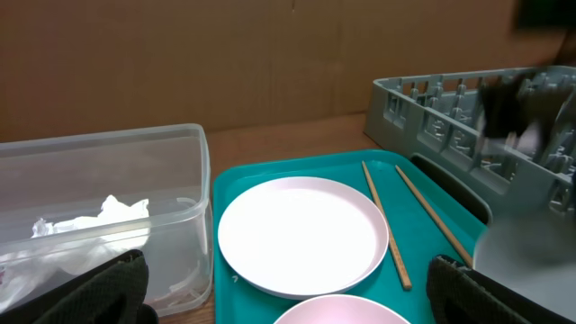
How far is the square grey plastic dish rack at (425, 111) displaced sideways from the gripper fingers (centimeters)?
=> 19.9 centimeters right or so.
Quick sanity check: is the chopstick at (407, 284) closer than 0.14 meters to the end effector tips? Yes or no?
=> No.
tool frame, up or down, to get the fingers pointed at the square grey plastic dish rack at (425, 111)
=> Move down.
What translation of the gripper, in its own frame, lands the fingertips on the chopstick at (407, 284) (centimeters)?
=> Go 11.2 centimeters right, 15.2 centimeters down and 12.6 centimeters forward.
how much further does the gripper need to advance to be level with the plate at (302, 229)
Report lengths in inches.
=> Around 8.0 inches forward.
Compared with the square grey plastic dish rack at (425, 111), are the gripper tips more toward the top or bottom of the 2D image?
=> The gripper tips are nearer the bottom of the 2D image than the square grey plastic dish rack at (425, 111).
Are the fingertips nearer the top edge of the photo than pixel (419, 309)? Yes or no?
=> Yes.
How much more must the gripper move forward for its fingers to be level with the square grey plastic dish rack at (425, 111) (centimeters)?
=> 34.5 centimeters ahead.
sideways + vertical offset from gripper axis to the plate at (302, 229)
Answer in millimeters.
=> The alignment correction needed for the plate at (302, 229) in the gripper's own frame is 17 millimeters right and 149 millimeters down.
